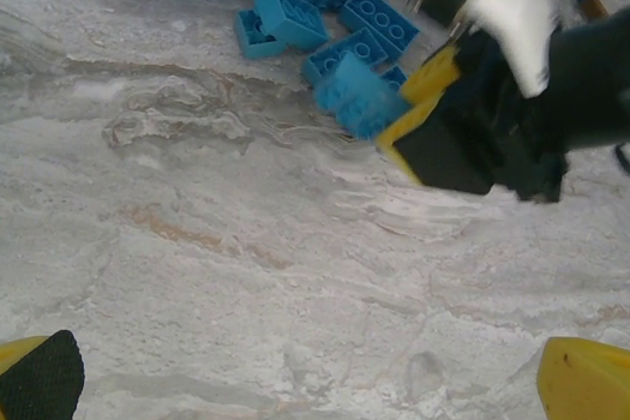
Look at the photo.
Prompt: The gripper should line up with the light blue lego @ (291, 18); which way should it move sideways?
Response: left

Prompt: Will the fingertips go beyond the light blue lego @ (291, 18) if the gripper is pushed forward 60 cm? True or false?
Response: true

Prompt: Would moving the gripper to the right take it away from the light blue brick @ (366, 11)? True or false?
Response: false

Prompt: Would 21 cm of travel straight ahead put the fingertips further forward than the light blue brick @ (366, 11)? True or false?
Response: false

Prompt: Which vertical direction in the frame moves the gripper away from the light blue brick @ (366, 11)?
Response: down

